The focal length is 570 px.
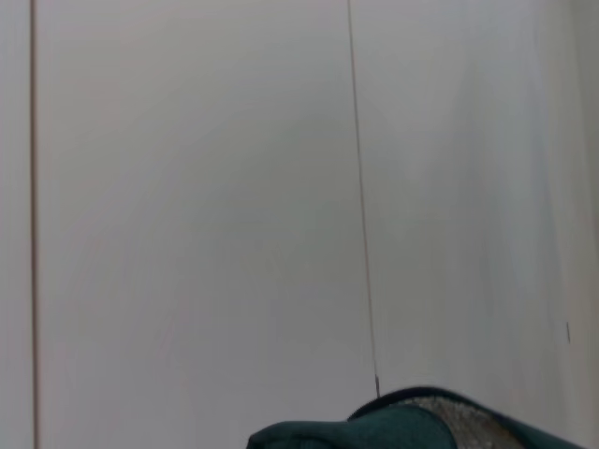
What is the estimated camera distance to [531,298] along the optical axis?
3.315ft

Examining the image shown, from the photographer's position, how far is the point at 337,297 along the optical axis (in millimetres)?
579

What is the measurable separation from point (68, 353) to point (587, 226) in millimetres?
1313

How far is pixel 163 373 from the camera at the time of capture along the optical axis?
0.411 m

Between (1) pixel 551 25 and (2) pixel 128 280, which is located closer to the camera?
(2) pixel 128 280

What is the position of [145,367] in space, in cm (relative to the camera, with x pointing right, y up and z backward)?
(-10.3, -9.8, -40.0)

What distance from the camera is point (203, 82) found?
474mm

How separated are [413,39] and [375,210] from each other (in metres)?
0.275

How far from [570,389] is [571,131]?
0.602 meters

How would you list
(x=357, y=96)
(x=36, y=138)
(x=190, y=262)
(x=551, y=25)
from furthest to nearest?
(x=551, y=25) > (x=357, y=96) > (x=190, y=262) > (x=36, y=138)

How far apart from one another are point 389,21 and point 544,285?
0.611 m

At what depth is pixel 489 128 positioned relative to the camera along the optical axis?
954 mm

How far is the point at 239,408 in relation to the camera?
1.516 ft

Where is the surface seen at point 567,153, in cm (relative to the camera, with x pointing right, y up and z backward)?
(62.3, 16.7, -130.8)

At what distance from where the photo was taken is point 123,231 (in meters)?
0.399

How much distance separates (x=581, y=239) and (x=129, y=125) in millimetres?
1194

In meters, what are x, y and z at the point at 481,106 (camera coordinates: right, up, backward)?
(0.306, 0.198, -0.936)

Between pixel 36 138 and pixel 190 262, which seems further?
pixel 190 262

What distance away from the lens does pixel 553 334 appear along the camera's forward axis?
3.541 ft

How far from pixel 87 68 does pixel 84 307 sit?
0.162 metres

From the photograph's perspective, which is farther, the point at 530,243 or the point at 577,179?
the point at 577,179

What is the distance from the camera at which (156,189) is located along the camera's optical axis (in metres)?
0.425

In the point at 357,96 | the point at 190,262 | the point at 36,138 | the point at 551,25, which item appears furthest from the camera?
the point at 551,25
